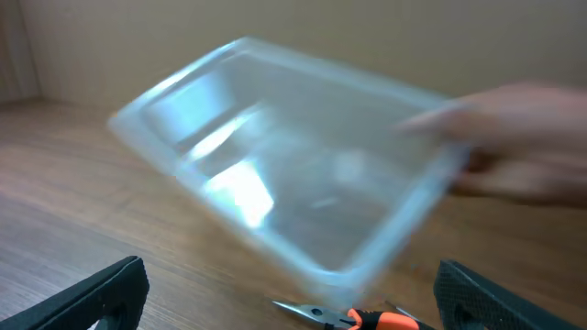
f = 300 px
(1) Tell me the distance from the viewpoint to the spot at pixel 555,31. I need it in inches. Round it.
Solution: 18 in, roughly.
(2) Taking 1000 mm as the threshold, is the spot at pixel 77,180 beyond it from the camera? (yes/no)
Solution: No
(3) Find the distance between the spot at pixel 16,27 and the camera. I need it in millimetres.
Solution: Around 797 mm.
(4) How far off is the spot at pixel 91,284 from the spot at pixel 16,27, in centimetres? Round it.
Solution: Roughly 108 cm.
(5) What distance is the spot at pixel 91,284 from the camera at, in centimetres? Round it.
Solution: Roughly 7 cm.
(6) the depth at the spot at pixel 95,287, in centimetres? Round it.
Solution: It's 7 cm away.
